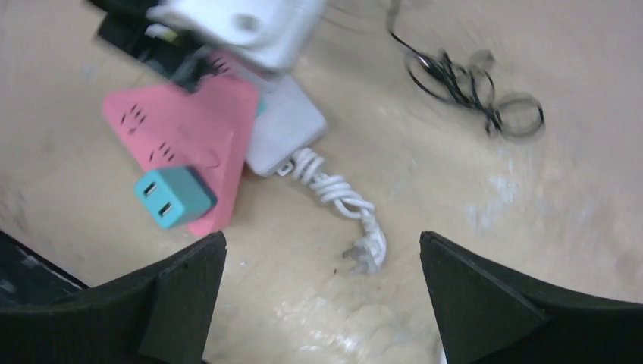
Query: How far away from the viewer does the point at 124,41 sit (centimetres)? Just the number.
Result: 19.0
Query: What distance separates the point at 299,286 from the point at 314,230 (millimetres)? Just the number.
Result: 54
